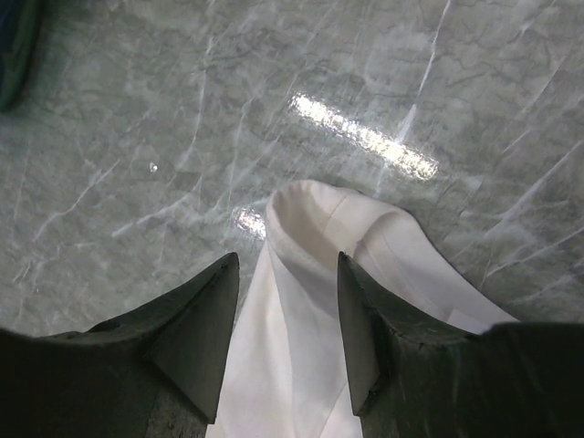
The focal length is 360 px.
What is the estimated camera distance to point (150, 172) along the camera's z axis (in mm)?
246

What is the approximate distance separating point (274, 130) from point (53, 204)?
0.709 feet

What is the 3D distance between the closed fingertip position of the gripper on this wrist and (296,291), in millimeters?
32

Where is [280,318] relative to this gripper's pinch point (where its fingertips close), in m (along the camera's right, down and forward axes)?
(-0.005, 0.037, 0.046)

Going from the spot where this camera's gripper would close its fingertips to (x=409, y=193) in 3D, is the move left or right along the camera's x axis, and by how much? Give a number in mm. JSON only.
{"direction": "right", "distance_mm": 59}

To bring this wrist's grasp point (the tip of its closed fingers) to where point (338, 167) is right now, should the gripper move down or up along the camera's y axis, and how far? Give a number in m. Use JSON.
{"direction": "up", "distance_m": 0.045}

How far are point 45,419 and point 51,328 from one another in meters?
0.333

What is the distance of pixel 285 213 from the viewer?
0.183 metres

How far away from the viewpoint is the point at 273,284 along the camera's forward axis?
0.646 feet

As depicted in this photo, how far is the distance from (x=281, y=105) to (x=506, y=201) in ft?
0.406

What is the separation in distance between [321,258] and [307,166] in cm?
5.1

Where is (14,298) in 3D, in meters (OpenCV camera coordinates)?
(-0.268, 0.077, 0.332)

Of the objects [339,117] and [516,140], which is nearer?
[516,140]

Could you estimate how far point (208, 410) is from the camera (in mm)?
102

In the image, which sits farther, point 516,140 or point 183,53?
point 183,53

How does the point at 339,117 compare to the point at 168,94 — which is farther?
the point at 168,94

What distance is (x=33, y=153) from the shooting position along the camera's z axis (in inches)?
11.93

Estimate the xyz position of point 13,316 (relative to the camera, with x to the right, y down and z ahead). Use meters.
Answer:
(-0.271, 0.094, 0.335)

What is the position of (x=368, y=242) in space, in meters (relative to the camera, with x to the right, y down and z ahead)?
(0.034, 0.013, 0.180)

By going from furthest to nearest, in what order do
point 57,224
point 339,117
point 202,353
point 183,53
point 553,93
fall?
point 57,224 → point 183,53 → point 339,117 → point 553,93 → point 202,353

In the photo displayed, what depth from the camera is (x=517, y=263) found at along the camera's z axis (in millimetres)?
157

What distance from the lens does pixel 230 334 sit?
131mm

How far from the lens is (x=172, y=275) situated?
0.244 m

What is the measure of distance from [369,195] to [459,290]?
0.062 meters

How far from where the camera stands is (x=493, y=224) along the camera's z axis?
160 millimetres

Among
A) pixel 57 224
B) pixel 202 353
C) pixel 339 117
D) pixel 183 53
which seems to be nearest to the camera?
pixel 202 353
